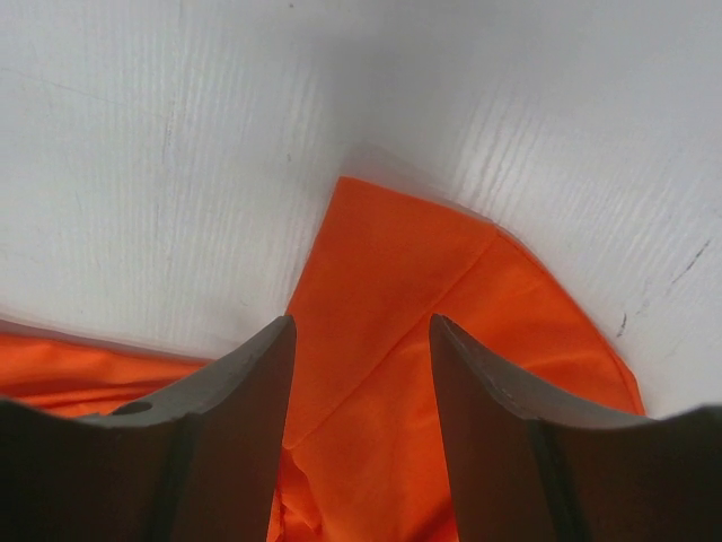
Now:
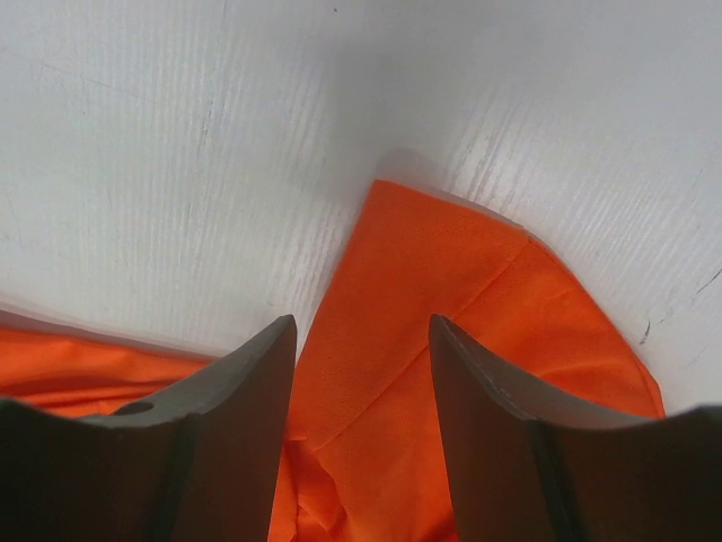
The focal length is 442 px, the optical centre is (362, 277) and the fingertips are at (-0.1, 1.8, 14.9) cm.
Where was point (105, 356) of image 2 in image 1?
[83, 358]
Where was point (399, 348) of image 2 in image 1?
[370, 344]
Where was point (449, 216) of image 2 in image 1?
[416, 211]
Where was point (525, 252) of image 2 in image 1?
[494, 246]
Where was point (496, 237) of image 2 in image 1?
[465, 232]
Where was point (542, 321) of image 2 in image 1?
[515, 315]
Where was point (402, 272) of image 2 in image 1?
[370, 268]
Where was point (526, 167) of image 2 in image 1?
[494, 161]
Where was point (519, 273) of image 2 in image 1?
[489, 268]
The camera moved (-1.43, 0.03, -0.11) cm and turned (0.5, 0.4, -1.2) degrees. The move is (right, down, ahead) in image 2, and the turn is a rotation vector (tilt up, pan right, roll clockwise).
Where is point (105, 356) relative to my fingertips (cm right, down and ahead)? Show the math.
Match in image 1: (83, 358)
Lens distortion: small
Without the rotation = (83, 358) rotated by (-0.5, -0.4, 1.2) degrees = (77, 356)
Disparity in x = 77 - 105 = -28 px
Pixels from centre = 77 - 362 = -285 px
Depth = (focal length * move right - pixels from centre * move ahead) / disparity = (442 * (-1.43) - (-285) * (-0.11)) / (-28) = (-632.06 - 31.35) / (-28) = -663.41 / (-28) = 23.7 cm
Right of the camera = (x - centre x) * depth / focal length = (105 - 362) * 23.7 / 442 = -13.8 cm
Down from the camera = (y - centre y) * depth / focal length = (356 - 277) * 23.7 / 442 = 4.2 cm
Offset = (right, down, depth) - fingertips = (-13.8, 4.2, 23.7) - (-0.1, 1.8, 14.9) = (-13.7, 2.4, 8.8) cm
Would closing now pinch that exact spot? no
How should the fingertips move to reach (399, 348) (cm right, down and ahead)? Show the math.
Match in image 1: (370, 344)
Lens distortion: small
Without the rotation = (370, 344) rotated by (-0.5, -0.4, 1.2) degrees = (365, 348)
Disparity in x = 365 - 399 = -34 px
Pixels from centre = 365 - 362 = 3 px
Depth = (focal length * move right - pixels from centre * move ahead) / disparity = (442 * (-1.43) - 3 * (-0.11)) / (-34) = (-632.06 - (-0.33)) / (-34) = -631.73 / (-34) = 18.6 cm
Right of the camera = (x - centre x) * depth / focal length = (399 - 362) * 18.6 / 442 = 1.6 cm
Down from the camera = (y - centre y) * depth / focal length = (348 - 277) * 18.6 / 442 = 3.0 cm
Offset = (right, down, depth) - fingertips = (1.6, 3.0, 18.6) - (-0.1, 1.8, 14.9) = (1.7, 1.2, 3.7) cm
Would closing now pinch that exact spot? no
